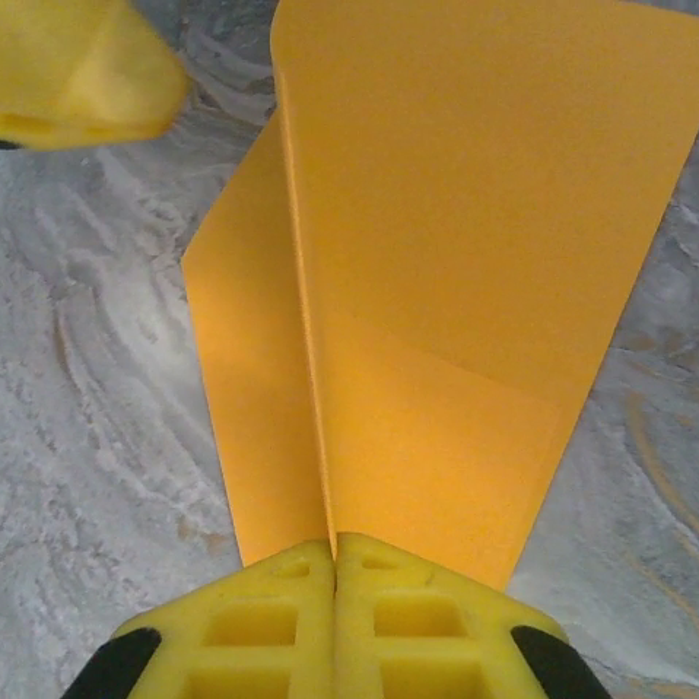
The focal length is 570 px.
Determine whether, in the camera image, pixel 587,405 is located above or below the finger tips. Above.
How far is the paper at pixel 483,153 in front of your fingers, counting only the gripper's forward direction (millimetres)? ~70 mm.
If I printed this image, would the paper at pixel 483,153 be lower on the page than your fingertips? No.
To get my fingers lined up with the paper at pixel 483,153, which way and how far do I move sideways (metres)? Right by 0.04 m.
